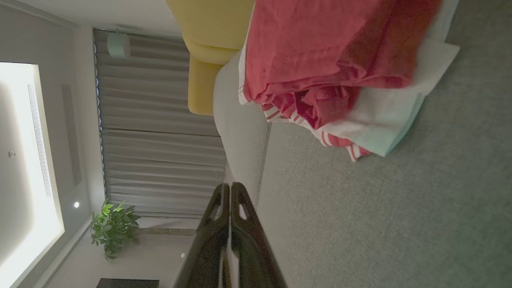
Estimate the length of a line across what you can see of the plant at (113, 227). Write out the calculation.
Actual span ≈ 68.6 cm
Edge pixels: (96, 244), (133, 209)
Apparent span = √((133 - 96)² + (244 - 209)²) = 51 px
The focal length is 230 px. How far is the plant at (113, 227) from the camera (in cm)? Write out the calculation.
Depth = focal length × actual span / apparent span = 230 × 68.6 / 51 = 309.4 cm
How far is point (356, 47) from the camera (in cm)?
11.8
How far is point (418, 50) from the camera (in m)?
0.121
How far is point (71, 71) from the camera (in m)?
3.140
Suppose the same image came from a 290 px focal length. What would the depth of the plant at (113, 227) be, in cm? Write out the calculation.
Depth = focal length × actual span / apparent span = 290 × 68.6 / 51 = 390.1 cm
